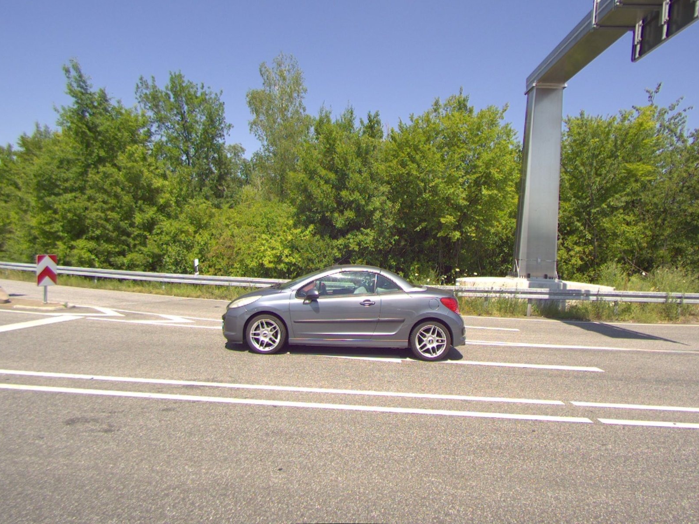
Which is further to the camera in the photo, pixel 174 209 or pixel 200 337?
pixel 174 209

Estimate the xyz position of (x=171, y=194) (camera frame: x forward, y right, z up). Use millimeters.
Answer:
(20266, -8420, 3058)

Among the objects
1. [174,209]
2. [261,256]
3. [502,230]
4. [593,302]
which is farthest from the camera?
[502,230]

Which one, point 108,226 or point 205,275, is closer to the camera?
point 205,275

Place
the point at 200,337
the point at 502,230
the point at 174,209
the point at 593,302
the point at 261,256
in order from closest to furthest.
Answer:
the point at 200,337
the point at 593,302
the point at 261,256
the point at 174,209
the point at 502,230

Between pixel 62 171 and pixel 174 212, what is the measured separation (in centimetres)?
652

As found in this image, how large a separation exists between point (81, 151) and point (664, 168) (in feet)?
88.2

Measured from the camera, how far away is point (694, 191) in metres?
19.7

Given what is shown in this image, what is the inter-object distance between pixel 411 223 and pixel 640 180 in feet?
34.4

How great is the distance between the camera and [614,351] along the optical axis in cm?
778

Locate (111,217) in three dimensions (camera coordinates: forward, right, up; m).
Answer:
(18.95, -10.57, 1.90)

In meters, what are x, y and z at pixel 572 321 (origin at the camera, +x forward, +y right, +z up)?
(12.16, 6.26, -1.61)

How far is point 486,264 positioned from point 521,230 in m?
4.40

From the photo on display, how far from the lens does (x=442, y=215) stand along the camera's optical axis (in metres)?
15.0

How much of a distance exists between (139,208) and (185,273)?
5.68 meters

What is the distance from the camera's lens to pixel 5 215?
89.4 ft

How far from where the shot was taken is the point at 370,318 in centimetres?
651

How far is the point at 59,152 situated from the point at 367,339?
2292 cm

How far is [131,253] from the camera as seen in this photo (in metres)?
18.8

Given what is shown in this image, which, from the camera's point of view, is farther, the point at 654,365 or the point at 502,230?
the point at 502,230

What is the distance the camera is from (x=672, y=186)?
19.8 m

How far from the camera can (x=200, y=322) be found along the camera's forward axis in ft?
31.3

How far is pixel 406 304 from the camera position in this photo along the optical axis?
21.7ft
